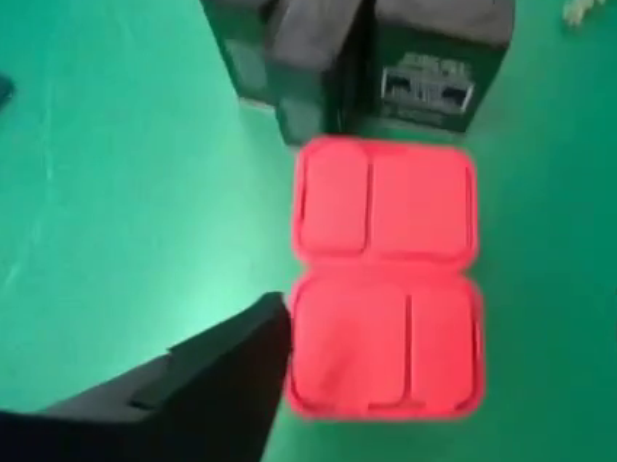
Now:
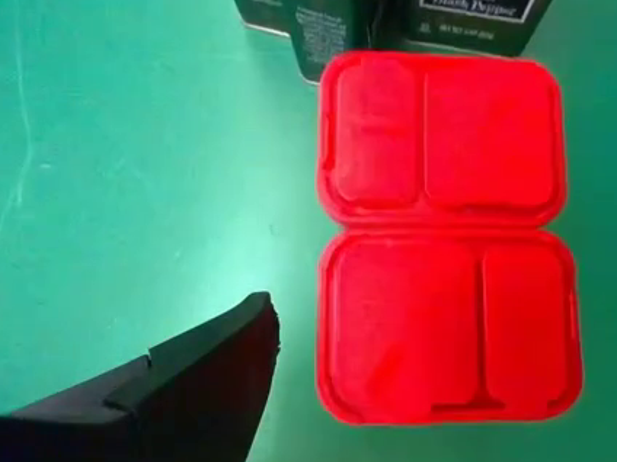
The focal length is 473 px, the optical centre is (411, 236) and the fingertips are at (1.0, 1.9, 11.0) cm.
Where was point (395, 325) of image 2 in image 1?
[344, 343]
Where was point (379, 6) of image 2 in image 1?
[346, 97]
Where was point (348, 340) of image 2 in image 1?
[308, 352]
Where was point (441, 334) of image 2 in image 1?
[378, 350]
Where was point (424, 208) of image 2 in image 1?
[369, 256]
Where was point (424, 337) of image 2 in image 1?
[365, 352]
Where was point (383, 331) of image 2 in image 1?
[334, 347]
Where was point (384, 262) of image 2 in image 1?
[338, 295]
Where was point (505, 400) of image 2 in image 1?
[425, 401]
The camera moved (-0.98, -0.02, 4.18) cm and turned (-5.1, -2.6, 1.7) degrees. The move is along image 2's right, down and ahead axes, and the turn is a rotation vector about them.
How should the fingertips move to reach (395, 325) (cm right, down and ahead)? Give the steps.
Same point in image 1: (344, 343)
Lens distortion: small
Without the rotation = (344, 343) rotated by (5.1, 2.6, -1.7) degrees = (369, 301)
Shift in x = 369 - 395 = -26 px
Pixels from centre = 369 - 411 = -42 px
Depth = (focal length × move right - pixels from centre × move ahead) / shift = (473 × (-0.98) - (-42) × 4.18) / (-26) = (-463.54 - (-175.56)) / (-26) = -287.98 / (-26) = 11.1 cm
Right of the camera = (x - centre x) × depth / focal length = (395 - 411) × 11.1 / 473 = -0.4 cm
Down from the camera = (y - centre y) × depth / focal length = (325 - 236) × 11.1 / 473 = 2.1 cm
Offset = (right, down, depth) - fingertips = (-0.4, 2.1, 11.1) - (1.0, 1.9, 11.0) = (-1.4, 0.2, 0.1) cm
Between the fingers? yes
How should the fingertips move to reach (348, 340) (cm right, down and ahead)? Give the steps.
Same point in image 1: (308, 352)
Lens distortion: small
Without the rotation = (308, 352) rotated by (5.1, 2.6, -1.7) degrees = (335, 310)
Shift in y = 310 - 340 = -30 px
Pixels from centre = 310 - 236 = 74 px
Depth = (focal length × move down - pixels from centre × move ahead) / shift = (473 × (-0.02) - 74 × 4.18) / (-30) = (-9.46 - 309.32) / (-30) = -318.78 / (-30) = 10.6 cm
Right of the camera = (x - centre x) × depth / focal length = (348 - 411) × 10.6 / 473 = -1.4 cm
Down from the camera = (y - centre y) × depth / focal length = (340 - 236) × 10.6 / 473 = 2.3 cm
Offset = (right, down, depth) - fingertips = (-1.4, 2.3, 10.6) - (1.0, 1.9, 11.0) = (-2.4, 0.4, -0.4) cm
Between the fingers? maybe
